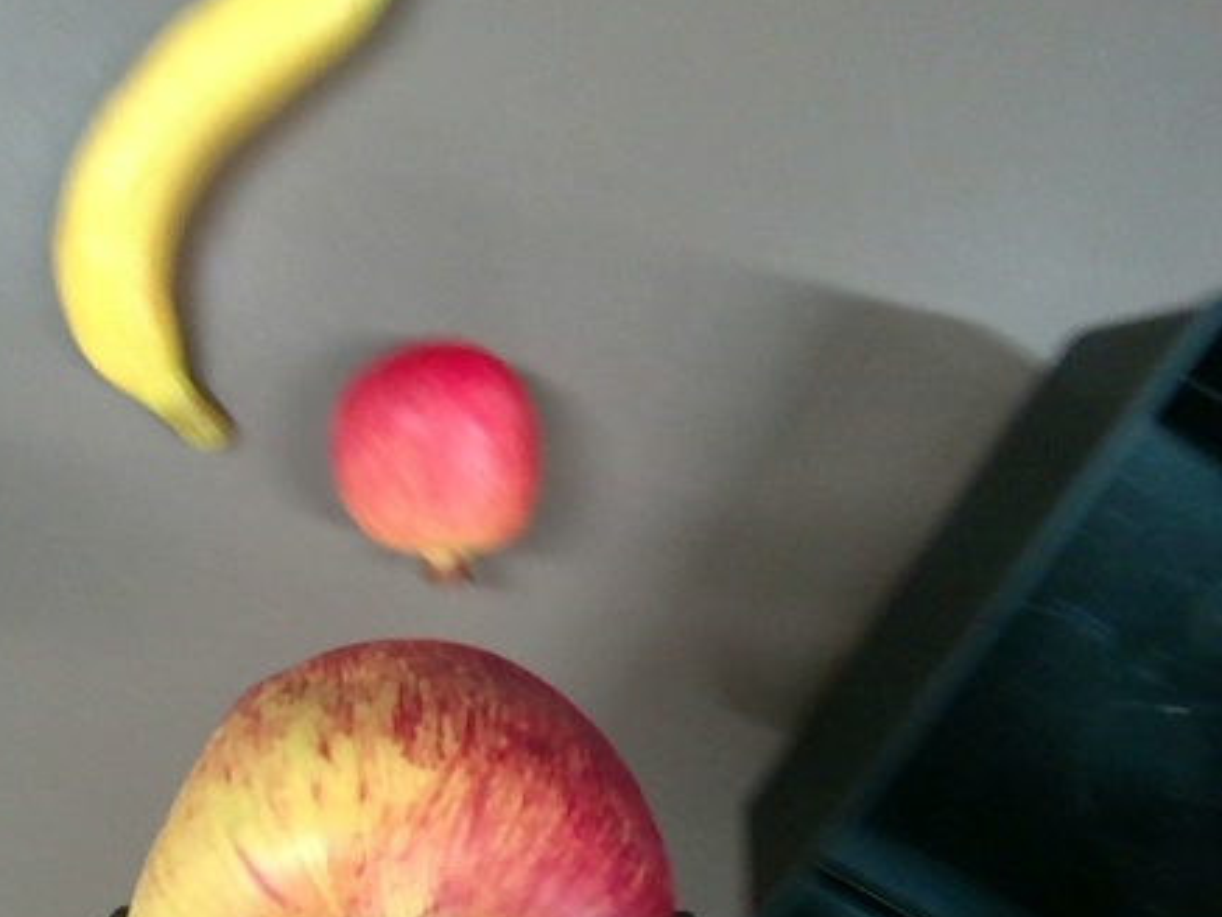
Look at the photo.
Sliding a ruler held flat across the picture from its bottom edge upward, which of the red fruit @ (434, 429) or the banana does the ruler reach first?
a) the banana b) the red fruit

b)

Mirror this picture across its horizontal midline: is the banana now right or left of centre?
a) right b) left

b)

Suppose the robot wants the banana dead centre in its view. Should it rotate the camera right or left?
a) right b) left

b)

